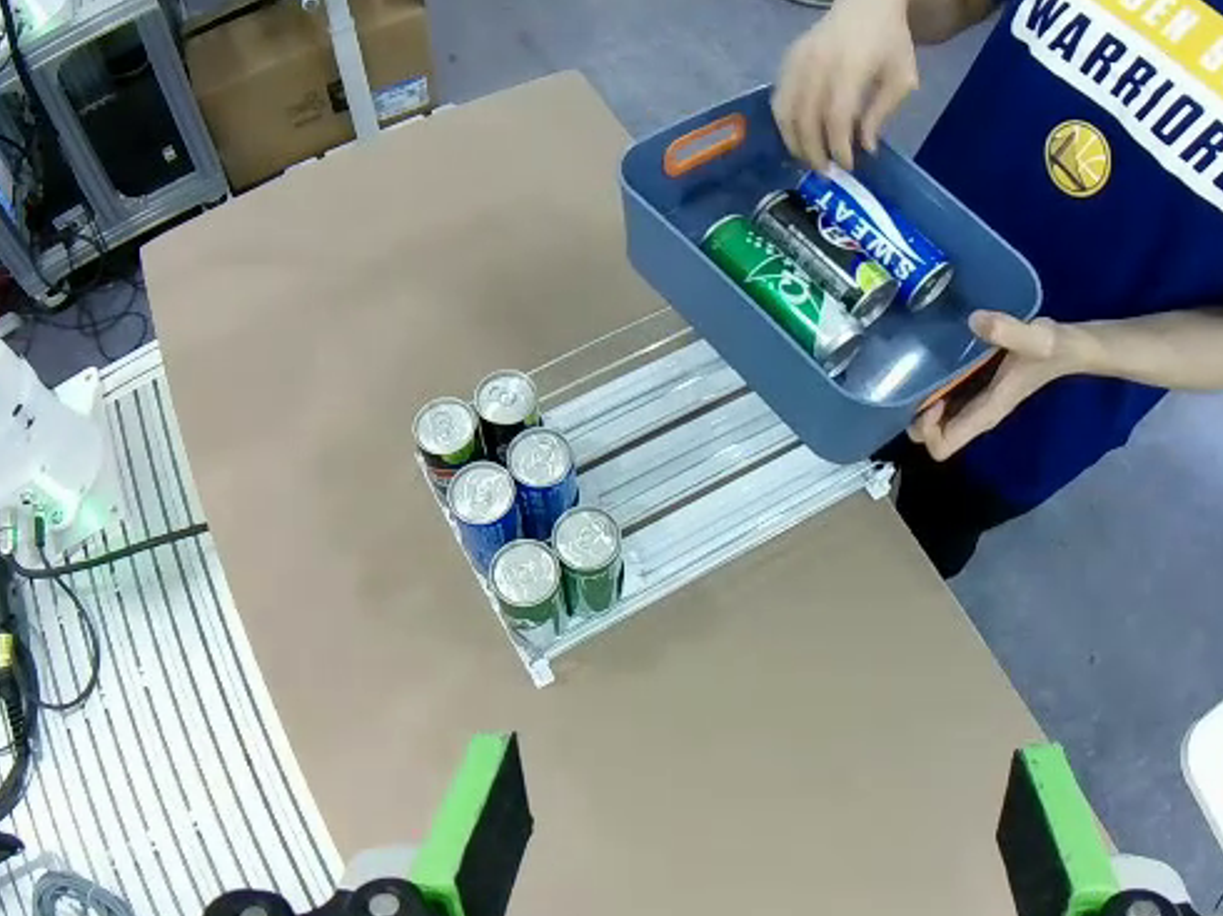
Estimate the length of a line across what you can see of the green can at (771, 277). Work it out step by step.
Actual size ≈ 14.2 cm
Edges: (715, 222), (852, 357)
Size in the image = √((852 - 715)² + (357 - 222)²) = 192 px
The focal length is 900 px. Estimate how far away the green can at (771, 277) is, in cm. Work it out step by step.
Distance from the camera = focal length · actual size / size in the image = 900 · 14.2 / 192 = 66.6 cm
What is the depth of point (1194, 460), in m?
2.027
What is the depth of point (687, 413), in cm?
86.5
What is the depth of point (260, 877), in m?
0.759
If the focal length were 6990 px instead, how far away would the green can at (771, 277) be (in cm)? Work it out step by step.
Distance from the camera = focal length · actual size / size in the image = 6990 · 14.2 / 192 = 517.0 cm
